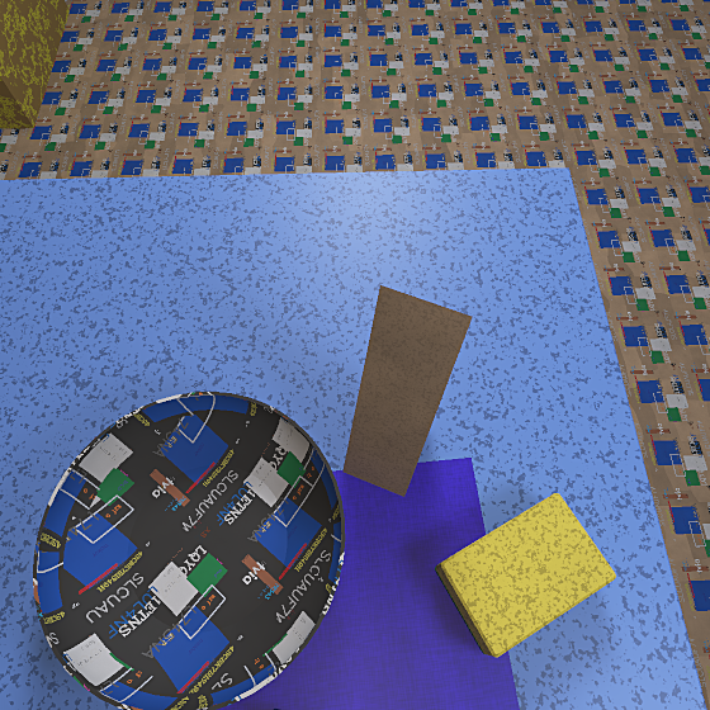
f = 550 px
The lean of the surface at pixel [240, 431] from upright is 49°.
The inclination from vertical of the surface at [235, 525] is 90°.
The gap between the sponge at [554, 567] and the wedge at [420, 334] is 5.9 centimetres.
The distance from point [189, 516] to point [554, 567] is 29.0 centimetres.
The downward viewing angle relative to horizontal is 65°.
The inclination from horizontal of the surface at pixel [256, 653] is 42°.
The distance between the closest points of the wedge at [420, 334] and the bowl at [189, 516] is 2.6 centimetres.
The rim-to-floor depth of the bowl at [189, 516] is 5.0 centimetres.
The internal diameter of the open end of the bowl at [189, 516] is 21.9 centimetres.
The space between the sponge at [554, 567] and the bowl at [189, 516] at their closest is 7.4 centimetres.
